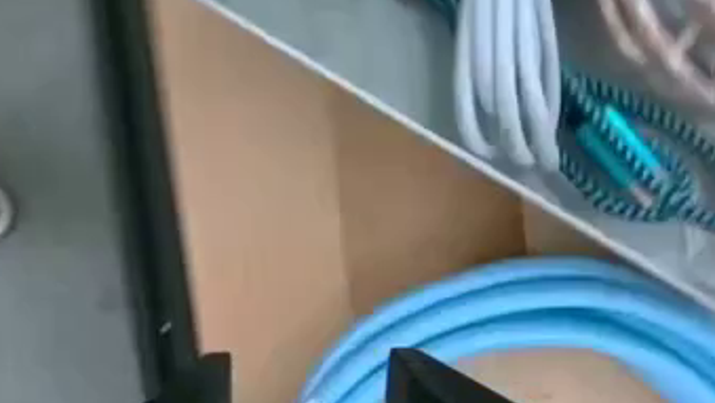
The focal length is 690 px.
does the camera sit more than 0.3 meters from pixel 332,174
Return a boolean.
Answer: False
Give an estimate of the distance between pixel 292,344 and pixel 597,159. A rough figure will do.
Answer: About 0.09 meters
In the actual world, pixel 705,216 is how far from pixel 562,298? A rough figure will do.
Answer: About 0.04 meters
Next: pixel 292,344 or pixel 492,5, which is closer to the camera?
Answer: Pixel 492,5
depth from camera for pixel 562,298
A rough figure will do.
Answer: About 0.17 meters
